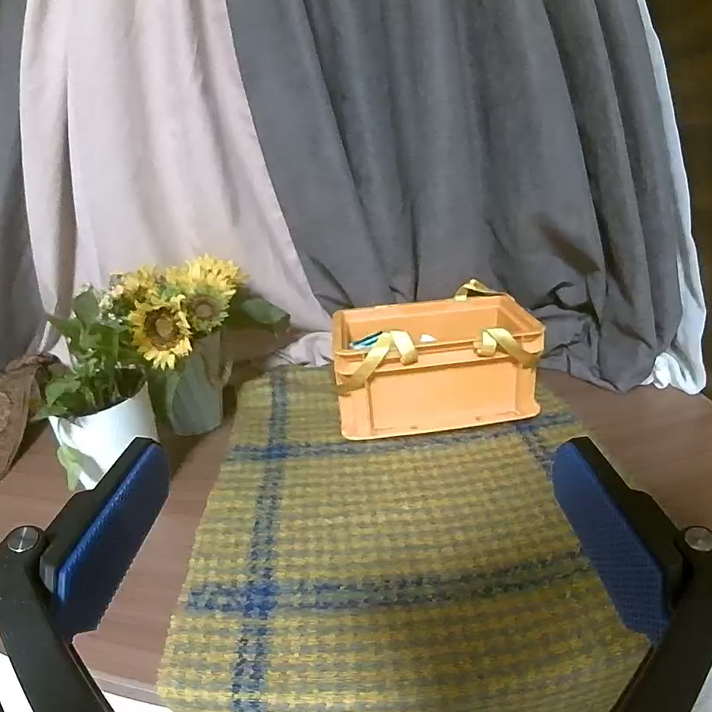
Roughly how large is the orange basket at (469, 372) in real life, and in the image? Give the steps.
True span ~ 28.7 cm
Edge pixels: (334, 374), (544, 343)
Apparent span = sqrt((544 - 334)**2 + (374 - 343)**2) = 212 px
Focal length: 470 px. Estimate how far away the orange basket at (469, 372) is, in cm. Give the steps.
Distance = focal length * true span / apparent span = 470 * 28.7 / 212 = 63.6 cm
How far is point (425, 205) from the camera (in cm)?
73.9
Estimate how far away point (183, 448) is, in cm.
65.0
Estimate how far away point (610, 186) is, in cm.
61.6
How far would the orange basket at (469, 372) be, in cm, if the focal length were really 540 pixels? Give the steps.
Distance = focal length * true span / apparent span = 540 * 28.7 / 212 = 73.1 cm
